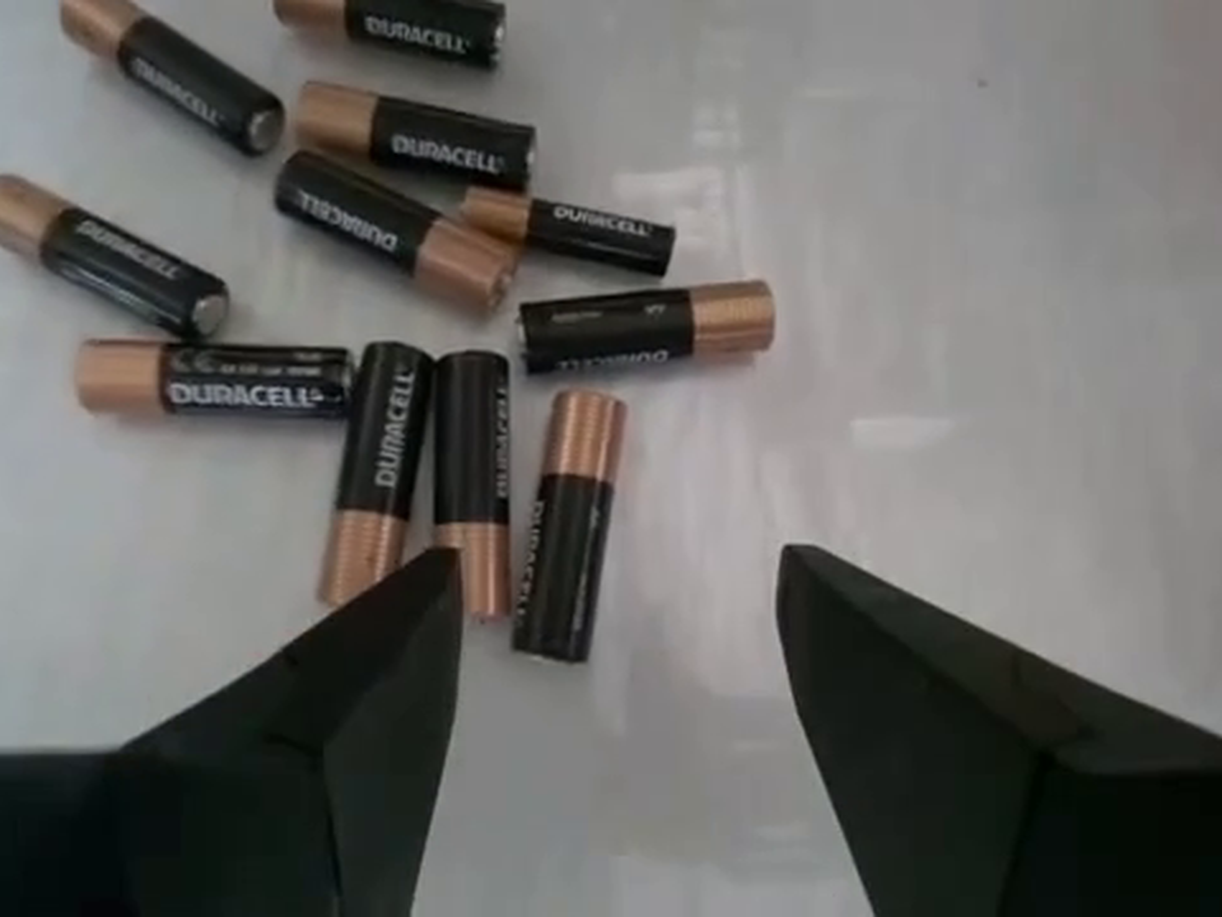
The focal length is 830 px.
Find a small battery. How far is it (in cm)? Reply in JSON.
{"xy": [408, 136], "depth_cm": 16.4}
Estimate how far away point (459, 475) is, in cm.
14.7
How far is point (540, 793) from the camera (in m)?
0.145
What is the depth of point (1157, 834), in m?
0.050
